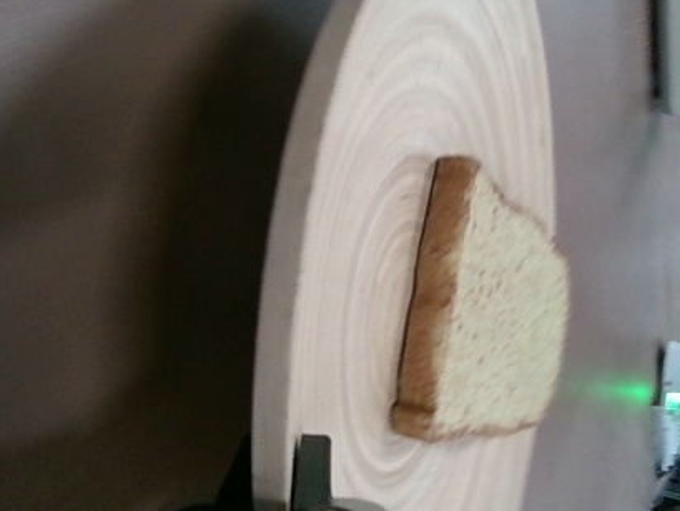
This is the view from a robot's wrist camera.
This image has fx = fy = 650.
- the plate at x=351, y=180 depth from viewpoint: 20 centimetres
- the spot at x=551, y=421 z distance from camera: 54 centimetres
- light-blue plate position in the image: Not in view
